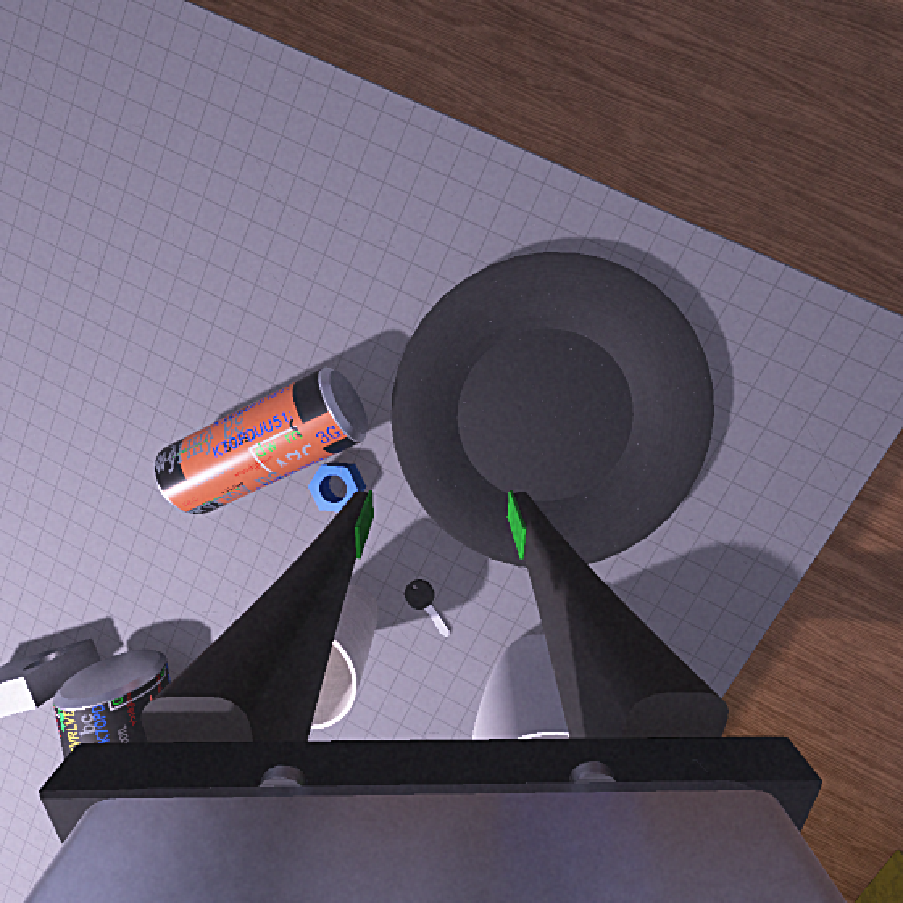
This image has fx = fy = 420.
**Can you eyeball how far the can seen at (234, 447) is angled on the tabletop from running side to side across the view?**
24°

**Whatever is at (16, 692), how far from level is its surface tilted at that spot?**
0°

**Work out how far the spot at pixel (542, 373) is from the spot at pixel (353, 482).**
14.8 centimeters

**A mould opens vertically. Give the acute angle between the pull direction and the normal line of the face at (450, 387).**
21°

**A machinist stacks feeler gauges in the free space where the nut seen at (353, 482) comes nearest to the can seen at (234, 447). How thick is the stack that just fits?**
0.4 centimeters

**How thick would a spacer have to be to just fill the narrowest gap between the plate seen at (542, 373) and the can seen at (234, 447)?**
1.7 centimeters

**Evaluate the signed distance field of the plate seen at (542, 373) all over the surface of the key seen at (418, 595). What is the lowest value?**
4.6 centimeters

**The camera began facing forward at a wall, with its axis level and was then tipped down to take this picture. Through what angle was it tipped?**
80°

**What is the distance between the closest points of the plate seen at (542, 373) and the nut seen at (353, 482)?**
3.4 centimeters

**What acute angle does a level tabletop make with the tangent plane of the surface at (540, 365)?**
0°

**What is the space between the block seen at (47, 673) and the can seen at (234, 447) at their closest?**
17.6 centimeters

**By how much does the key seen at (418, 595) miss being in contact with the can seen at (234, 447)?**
10.9 centimeters

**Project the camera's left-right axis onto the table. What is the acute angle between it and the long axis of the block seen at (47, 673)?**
19°

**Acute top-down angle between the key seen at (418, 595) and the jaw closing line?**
55°

